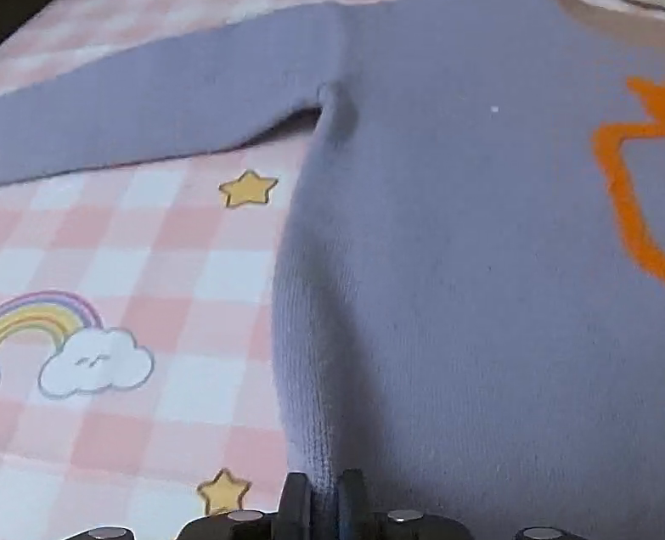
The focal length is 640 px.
Query: Compute the depth of the sweater seen at (498, 275) in camera coordinates. (Unit: millimetres) A rough figure will do. Just the number.
Result: 219
Query: Calculate the distance from the sweater seen at (498, 275) to point (452, 182). (Unit: millimetres) A rough figure will do. Just the number.
Result: 53
Query: Measure how much further back point (631, 25) is relative to the pink checked table seen at (6, 292). (Unit: millimetres) A rough figure will do. Just the number.
Result: 127
